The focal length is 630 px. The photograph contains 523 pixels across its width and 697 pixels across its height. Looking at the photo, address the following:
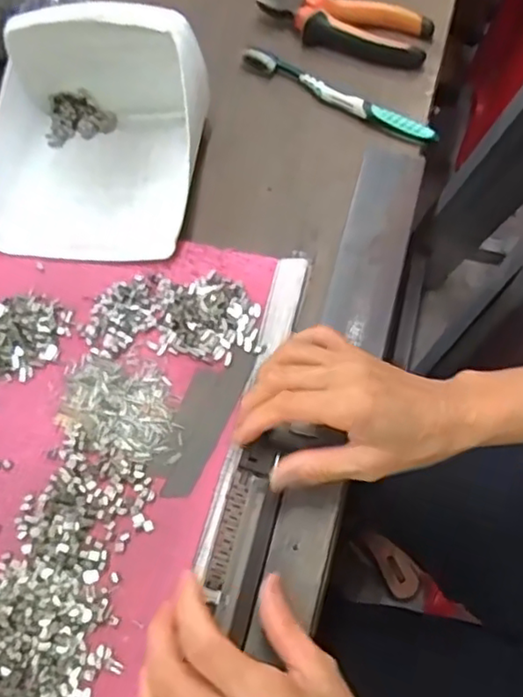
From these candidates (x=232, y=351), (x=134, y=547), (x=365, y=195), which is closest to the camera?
(x=134, y=547)

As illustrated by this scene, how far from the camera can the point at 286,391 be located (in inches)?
14.53

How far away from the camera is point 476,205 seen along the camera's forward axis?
989mm

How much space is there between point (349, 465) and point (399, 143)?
286mm

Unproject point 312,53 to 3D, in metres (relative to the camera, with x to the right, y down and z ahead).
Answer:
(0.048, -0.256, 0.583)

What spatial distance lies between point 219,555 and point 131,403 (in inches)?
4.75

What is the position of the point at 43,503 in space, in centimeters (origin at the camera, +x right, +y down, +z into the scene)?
(-13.4, 9.9, 40.2)

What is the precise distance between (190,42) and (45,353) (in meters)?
0.24

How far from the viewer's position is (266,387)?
1.249 feet

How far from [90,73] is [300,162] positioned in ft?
0.59

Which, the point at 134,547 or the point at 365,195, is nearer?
the point at 134,547

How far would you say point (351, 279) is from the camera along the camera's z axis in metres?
0.47

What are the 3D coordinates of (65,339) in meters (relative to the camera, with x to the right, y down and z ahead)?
(-0.134, -0.003, 0.458)

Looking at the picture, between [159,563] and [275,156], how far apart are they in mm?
330

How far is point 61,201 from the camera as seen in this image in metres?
0.51

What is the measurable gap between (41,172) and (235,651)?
1.293 feet

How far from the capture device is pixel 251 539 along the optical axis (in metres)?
0.38

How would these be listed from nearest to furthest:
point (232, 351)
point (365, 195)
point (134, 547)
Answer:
point (134, 547), point (232, 351), point (365, 195)

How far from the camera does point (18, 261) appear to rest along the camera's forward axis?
0.49m

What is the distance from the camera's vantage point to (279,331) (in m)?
0.44

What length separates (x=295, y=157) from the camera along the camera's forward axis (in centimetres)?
52.7

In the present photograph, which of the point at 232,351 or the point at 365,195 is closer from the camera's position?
the point at 232,351
